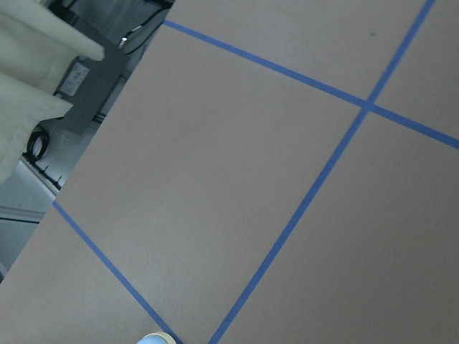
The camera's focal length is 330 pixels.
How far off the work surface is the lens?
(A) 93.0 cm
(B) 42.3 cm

(B)

